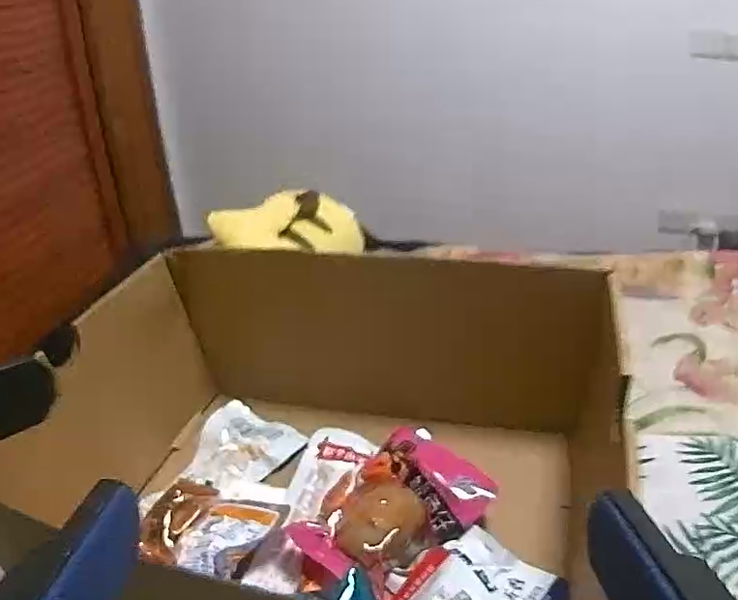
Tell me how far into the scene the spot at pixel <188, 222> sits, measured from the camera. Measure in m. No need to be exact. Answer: Around 2.4 m
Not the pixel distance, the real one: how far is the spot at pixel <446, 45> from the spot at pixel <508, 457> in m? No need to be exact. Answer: Around 1.7 m
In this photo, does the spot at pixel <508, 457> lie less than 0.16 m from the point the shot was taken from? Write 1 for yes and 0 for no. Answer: 0
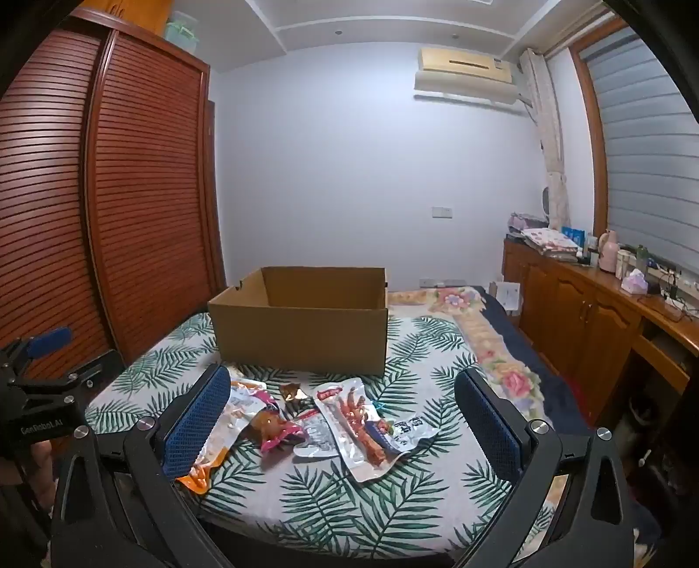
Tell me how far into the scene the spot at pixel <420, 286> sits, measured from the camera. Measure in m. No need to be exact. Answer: Around 2.3 m
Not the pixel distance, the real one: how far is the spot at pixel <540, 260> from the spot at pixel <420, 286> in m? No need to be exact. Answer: Around 1.1 m
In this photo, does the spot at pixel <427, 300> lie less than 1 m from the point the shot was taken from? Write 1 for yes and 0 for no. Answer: 0
